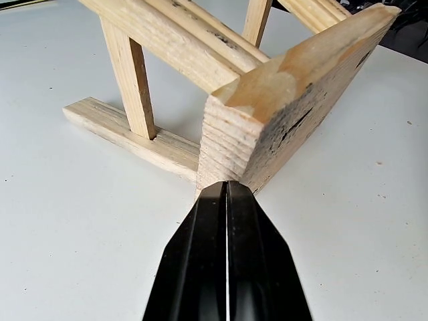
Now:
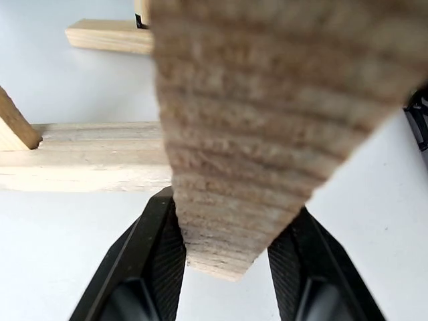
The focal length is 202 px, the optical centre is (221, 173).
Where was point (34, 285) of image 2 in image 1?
[132, 203]
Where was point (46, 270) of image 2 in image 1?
[139, 198]
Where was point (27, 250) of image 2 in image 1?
[133, 185]
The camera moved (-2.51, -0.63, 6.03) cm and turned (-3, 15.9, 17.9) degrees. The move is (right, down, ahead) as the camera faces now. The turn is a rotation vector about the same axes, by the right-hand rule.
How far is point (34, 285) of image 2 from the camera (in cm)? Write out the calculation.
In image 1: (132, 203)
Lens distortion: small
Corrected for the turn = (132, 203) rotated by (3, -15.9, -17.9) degrees = (71, 236)
Disparity in y = 236 - 285 = -49 px
Pixels from centre = 236 - 173 = 63 px
Depth = (focal length × move down - pixels from centre × move ahead) / disparity = (202 × (-0.63) - 63 × 6.03) / (-49) = (-127.26 - 379.89) / (-49) = -507.15 / (-49) = 10.3 cm
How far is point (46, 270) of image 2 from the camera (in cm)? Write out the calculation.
In image 1: (139, 198)
Lens distortion: small
Corrected for the turn = (139, 198) rotated by (3, -15.9, -17.9) degrees = (78, 228)
Disparity in y = 228 - 270 = -42 px
Pixels from centre = 228 - 173 = 55 px
Depth = (focal length × move down - pixels from centre × move ahead) / disparity = (202 × (-0.63) - 55 × 6.03) / (-42) = (-127.26 - 331.65) / (-42) = -458.91 / (-42) = 10.9 cm
